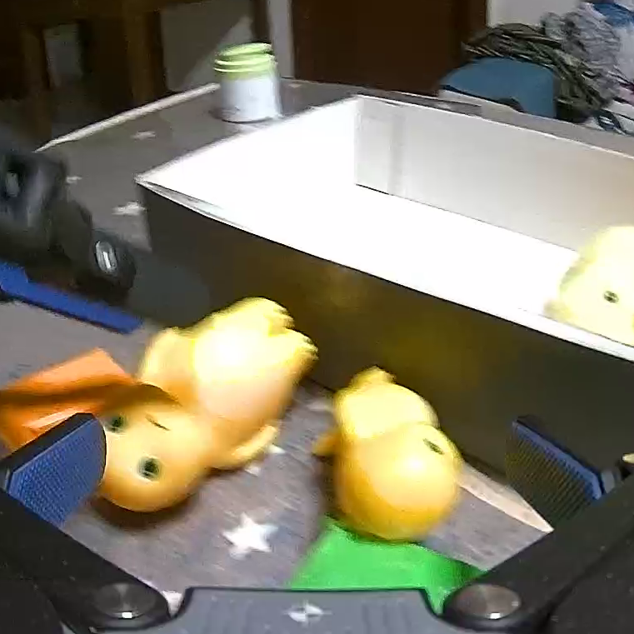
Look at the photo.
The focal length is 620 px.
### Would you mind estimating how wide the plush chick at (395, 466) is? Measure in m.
Probably around 0.036 m.

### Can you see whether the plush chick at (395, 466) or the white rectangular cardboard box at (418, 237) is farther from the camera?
The white rectangular cardboard box is farther.

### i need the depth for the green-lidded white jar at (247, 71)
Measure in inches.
Close to 23.8 in.

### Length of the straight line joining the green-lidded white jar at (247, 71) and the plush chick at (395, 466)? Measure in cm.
Just about 51.4 cm.

